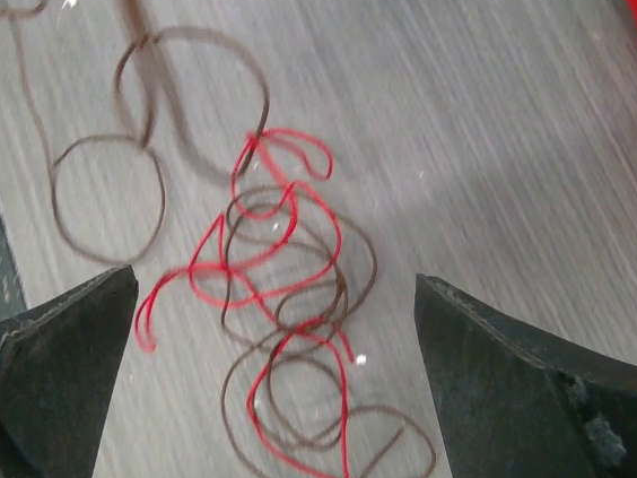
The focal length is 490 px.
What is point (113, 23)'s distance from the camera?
0.28 metres

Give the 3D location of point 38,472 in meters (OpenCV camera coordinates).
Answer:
(-0.054, 0.045, 0.090)

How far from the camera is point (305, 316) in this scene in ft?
0.84

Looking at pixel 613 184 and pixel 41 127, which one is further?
pixel 41 127

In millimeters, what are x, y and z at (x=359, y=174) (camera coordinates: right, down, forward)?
(20, -33, 250)

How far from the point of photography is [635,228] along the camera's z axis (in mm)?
222

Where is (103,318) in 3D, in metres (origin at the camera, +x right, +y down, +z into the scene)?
(-0.055, 0.020, 0.122)

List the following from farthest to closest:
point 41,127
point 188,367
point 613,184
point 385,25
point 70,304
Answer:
point 41,127 → point 188,367 → point 385,25 → point 613,184 → point 70,304

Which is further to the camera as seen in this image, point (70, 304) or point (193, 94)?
point (193, 94)

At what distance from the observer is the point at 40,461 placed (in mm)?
90

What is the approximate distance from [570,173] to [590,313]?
6.3 cm

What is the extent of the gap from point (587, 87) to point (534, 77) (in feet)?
0.07

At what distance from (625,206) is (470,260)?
2.71 inches

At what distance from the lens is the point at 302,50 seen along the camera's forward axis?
257mm

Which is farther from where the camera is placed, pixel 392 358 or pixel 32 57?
pixel 32 57

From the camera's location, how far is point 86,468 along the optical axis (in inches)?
4.46

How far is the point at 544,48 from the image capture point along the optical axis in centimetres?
23.0

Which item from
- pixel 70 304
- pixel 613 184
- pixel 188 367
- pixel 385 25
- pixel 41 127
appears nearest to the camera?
pixel 70 304

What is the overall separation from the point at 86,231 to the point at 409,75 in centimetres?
20.6

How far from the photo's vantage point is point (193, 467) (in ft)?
0.88

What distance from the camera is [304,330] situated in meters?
0.26

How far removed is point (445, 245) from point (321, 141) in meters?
0.08

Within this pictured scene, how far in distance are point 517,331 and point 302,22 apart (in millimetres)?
212
